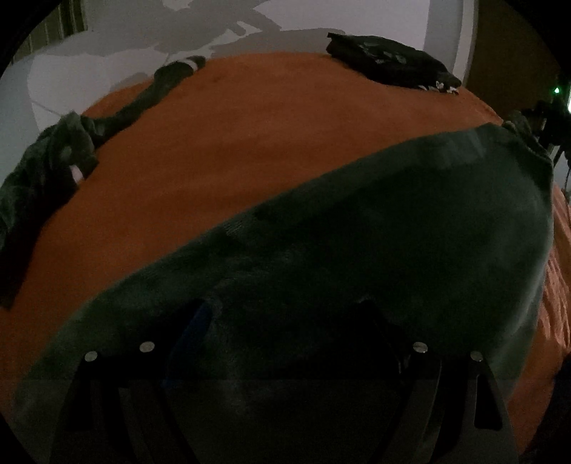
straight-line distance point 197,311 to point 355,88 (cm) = 39
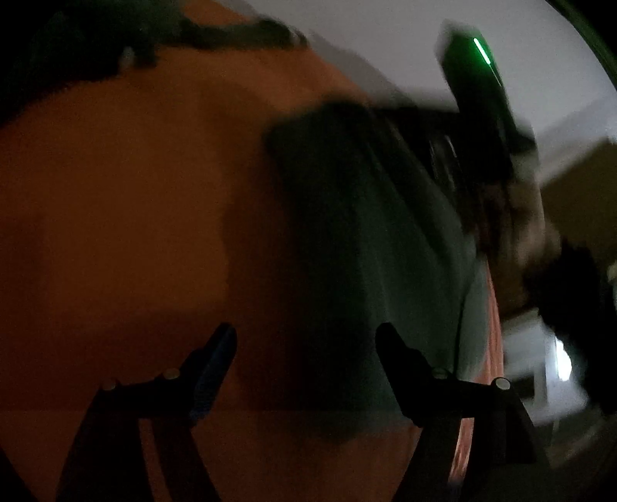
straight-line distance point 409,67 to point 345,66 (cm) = 23
